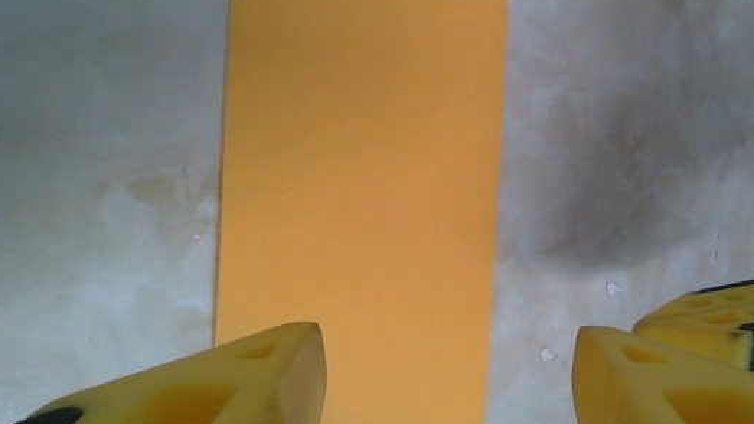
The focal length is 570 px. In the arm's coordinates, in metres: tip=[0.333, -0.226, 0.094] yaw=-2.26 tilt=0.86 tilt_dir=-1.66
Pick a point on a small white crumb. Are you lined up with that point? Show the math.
Small white crumb: at (610, 287)
Where the gripper would land, going straight down: (245, 271)
Gap right in the picture ≈ 0.176 m
Gap up in the picture ≈ -0.035 m
Picture right, in the arm's axes = (cos(yaw), sin(yaw)) = (cos(-2.26), sin(-2.26)) = (-0.636, -0.772)
Picture up, in the arm's axes = (-sin(yaw), cos(yaw)) = (0.772, -0.636)
Move = gap right × picture right + gap up × picture up = 0.176 × (-0.636, -0.772) + (-0.035) × (0.772, -0.636) = (-0.139, -0.114) m
Target = tip + move = (0.333, -0.226) + (-0.139, -0.114) = (0.194, -0.340) m
Distance to move = √((-0.139)² + (-0.114)²) = 0.180 m
Lined up (within 0.02 m)? 0.180 ≥ 0.02, so no
